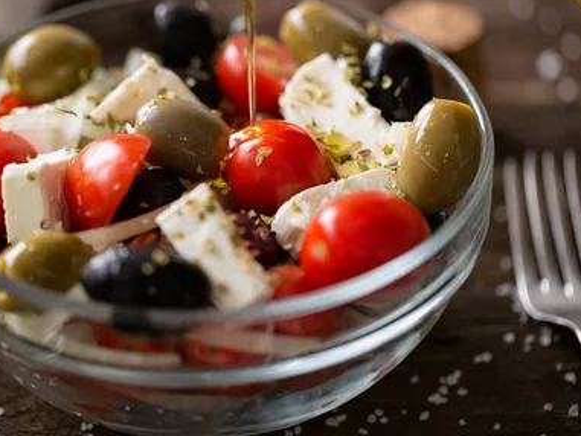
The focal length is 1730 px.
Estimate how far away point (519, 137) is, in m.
0.518
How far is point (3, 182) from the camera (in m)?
0.381
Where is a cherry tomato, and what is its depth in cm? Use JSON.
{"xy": [359, 235], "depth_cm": 36.6}
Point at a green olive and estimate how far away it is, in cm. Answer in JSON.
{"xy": [439, 154], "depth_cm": 38.8}
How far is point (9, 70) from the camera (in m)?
0.438
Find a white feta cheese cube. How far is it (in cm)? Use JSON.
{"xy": [320, 198], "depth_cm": 38.4}
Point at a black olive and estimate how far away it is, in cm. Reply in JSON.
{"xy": [145, 279], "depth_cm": 34.9}
